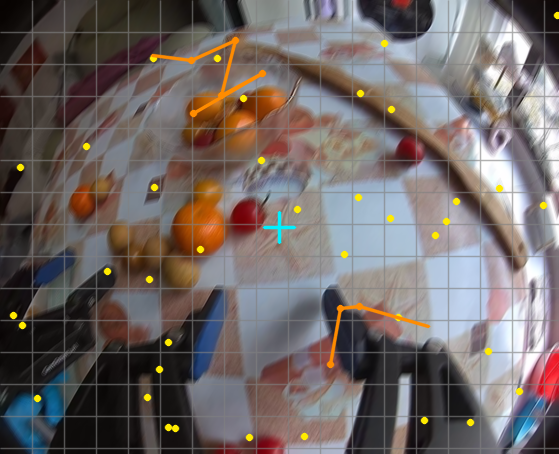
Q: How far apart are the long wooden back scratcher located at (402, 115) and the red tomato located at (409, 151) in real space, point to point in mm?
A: 50
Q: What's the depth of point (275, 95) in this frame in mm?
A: 138
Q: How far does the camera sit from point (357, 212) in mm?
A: 139
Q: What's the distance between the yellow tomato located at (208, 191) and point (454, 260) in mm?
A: 187
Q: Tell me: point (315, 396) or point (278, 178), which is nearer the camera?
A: point (315, 396)
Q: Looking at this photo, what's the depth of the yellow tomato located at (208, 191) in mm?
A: 144
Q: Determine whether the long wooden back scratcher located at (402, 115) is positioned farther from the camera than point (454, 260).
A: Yes.
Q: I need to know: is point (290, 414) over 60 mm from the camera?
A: Yes.
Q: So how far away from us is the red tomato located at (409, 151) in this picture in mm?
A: 126
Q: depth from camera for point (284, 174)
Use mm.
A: 156
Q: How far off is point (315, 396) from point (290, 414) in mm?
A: 22
